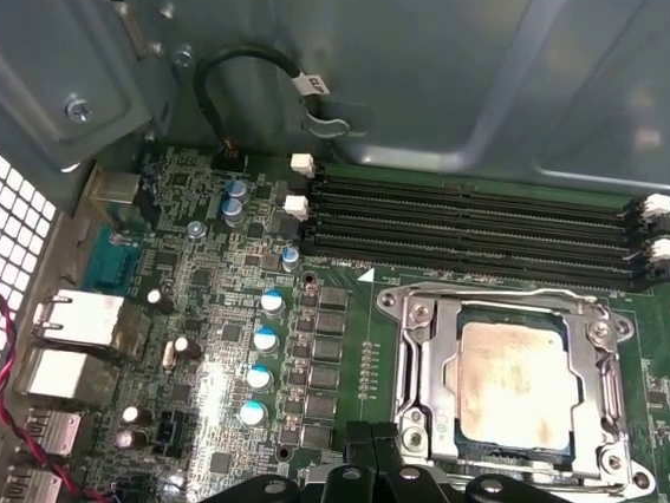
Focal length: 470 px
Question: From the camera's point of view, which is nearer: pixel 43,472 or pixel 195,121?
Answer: pixel 43,472

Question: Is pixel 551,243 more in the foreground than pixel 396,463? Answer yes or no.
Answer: No.

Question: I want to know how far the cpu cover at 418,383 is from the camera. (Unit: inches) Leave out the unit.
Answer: 6.7

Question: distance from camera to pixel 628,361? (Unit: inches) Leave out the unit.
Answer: 7.0

